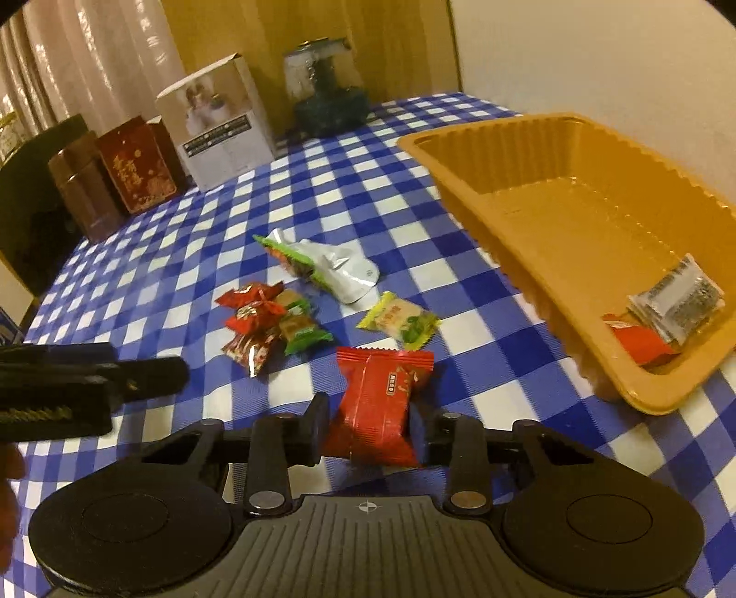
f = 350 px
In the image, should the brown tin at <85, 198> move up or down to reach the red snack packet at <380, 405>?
down
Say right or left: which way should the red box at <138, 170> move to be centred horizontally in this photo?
right
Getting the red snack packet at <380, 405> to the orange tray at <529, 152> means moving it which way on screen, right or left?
right
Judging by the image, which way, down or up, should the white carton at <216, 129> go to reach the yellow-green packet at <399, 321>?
down
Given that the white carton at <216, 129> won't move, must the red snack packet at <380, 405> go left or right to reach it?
left
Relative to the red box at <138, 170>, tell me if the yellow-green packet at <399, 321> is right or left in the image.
right
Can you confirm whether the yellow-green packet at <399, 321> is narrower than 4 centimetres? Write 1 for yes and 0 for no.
1
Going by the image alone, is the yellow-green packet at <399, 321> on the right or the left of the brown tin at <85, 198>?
right
